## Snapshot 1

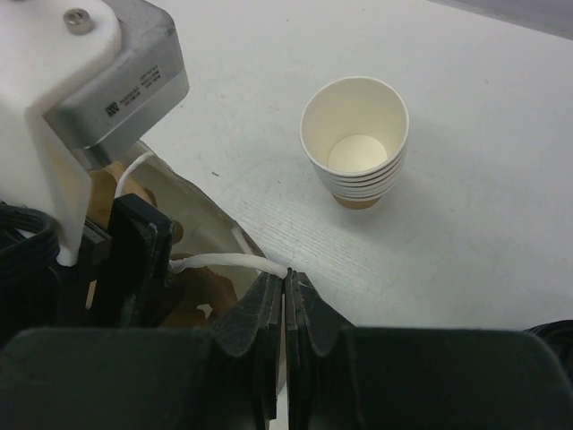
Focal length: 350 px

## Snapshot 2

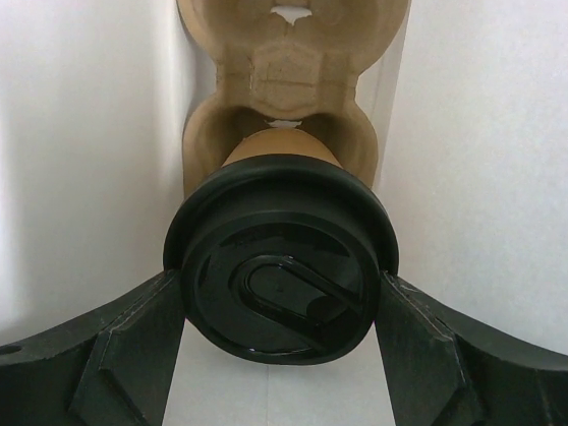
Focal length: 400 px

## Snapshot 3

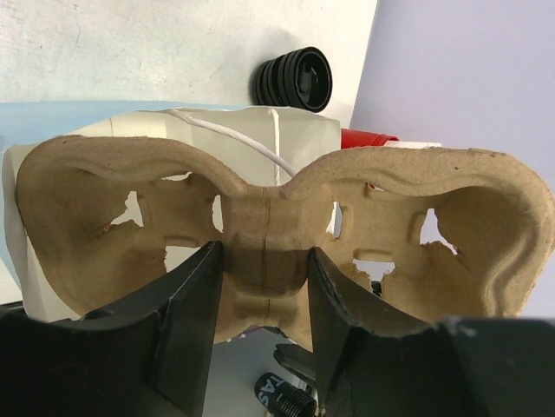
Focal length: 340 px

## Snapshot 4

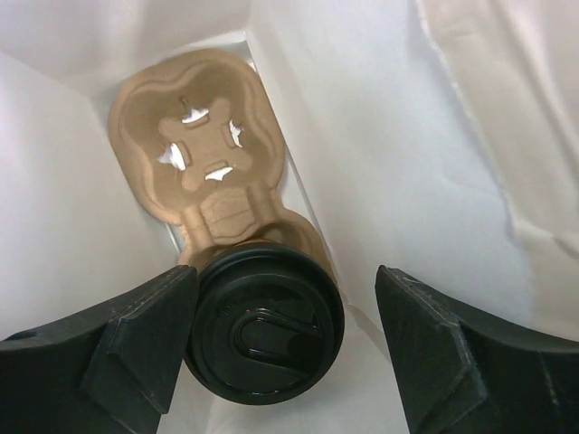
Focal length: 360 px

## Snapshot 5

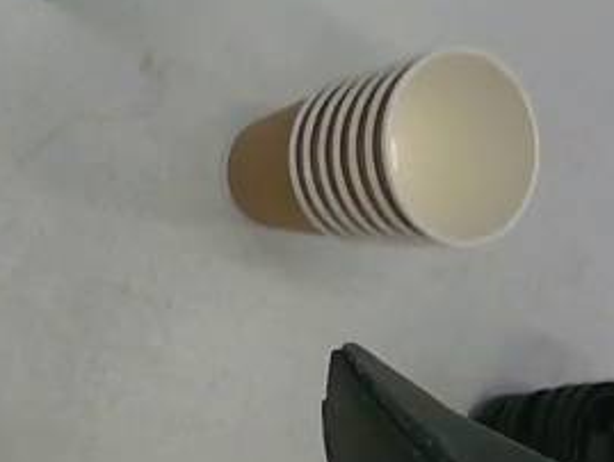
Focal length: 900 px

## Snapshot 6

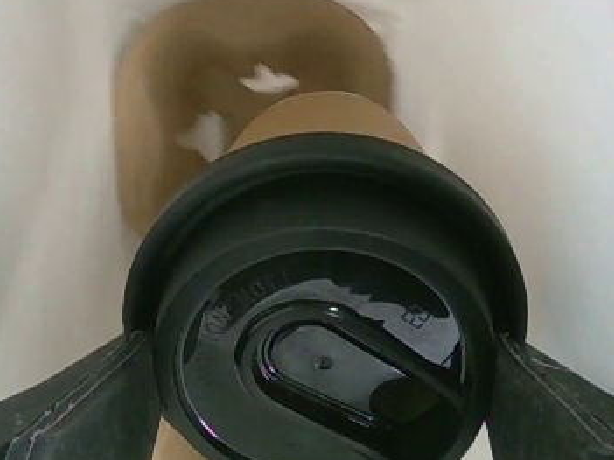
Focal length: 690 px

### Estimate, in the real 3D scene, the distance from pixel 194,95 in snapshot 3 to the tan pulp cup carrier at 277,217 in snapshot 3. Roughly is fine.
Around 38 cm

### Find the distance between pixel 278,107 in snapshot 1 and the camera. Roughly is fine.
Around 49 cm

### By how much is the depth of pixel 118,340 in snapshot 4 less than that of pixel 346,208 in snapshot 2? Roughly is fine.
4 cm

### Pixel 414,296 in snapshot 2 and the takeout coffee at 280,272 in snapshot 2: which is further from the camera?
The takeout coffee at 280,272 in snapshot 2

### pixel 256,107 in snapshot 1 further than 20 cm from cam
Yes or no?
Yes

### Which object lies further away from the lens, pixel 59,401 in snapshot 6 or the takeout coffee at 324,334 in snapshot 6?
The takeout coffee at 324,334 in snapshot 6

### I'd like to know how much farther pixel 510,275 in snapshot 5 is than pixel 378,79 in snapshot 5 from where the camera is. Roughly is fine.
Around 26 cm

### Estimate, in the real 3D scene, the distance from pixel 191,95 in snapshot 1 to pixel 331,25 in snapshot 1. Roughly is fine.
Around 23 cm

